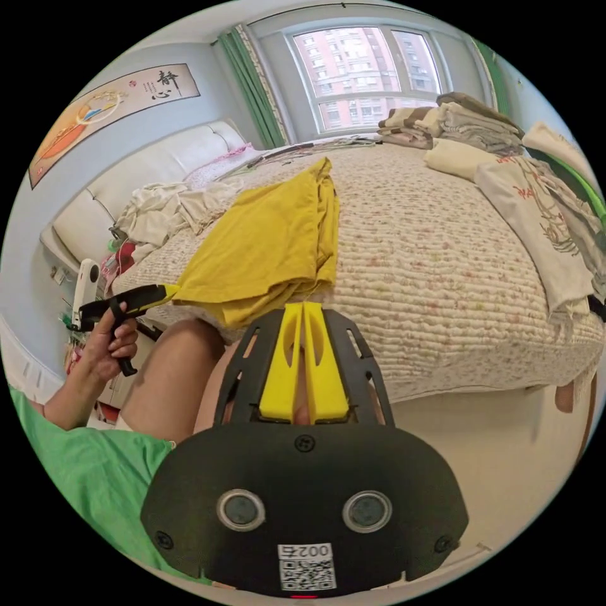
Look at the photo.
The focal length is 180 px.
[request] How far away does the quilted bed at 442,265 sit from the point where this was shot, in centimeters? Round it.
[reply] 17 centimeters
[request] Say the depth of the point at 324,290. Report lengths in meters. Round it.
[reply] 0.21 meters
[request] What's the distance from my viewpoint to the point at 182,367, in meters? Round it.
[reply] 0.28 meters
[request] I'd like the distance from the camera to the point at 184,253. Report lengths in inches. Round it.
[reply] 16 inches
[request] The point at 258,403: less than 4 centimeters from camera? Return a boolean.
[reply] False
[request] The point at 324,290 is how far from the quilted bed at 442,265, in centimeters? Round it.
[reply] 15 centimeters
